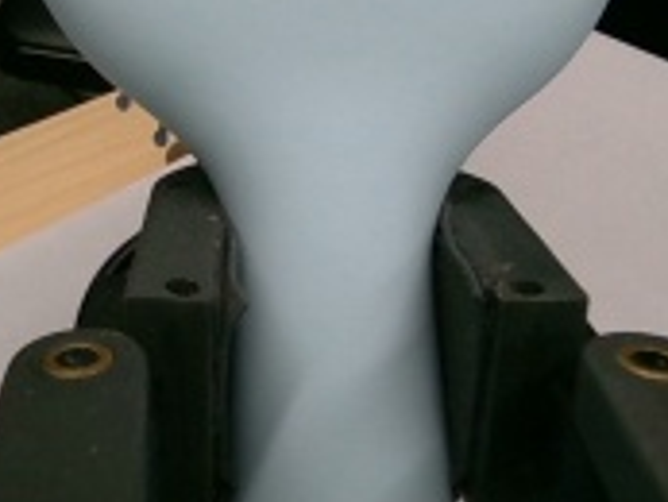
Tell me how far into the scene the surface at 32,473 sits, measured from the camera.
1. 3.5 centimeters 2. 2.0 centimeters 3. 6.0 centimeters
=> 3.
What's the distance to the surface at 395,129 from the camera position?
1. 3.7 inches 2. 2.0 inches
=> 1.
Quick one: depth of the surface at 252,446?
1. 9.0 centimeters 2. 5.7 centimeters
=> 1.
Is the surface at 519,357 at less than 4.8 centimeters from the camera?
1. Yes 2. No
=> 2.
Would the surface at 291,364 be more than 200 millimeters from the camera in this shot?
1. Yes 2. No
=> 2.
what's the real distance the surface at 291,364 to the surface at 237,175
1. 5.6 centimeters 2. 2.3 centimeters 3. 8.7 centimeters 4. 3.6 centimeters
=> 2.
